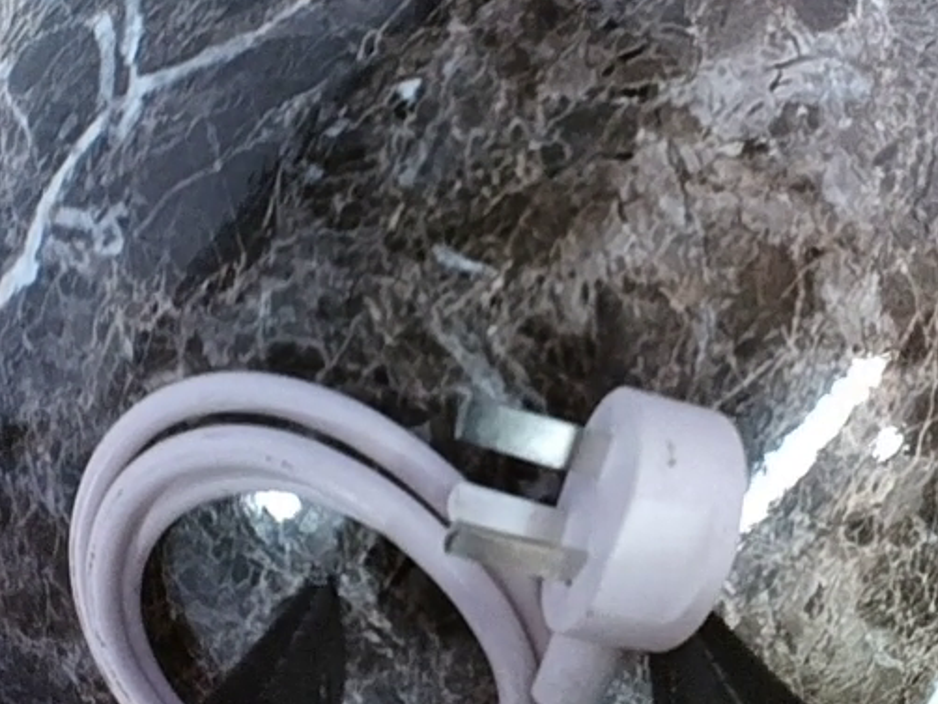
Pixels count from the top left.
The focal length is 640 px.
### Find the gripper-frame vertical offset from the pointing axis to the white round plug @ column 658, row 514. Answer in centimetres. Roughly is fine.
3 centimetres up

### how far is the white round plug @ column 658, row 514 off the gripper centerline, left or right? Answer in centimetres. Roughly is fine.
2 centimetres to the right

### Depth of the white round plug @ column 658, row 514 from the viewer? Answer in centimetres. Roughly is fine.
7 centimetres

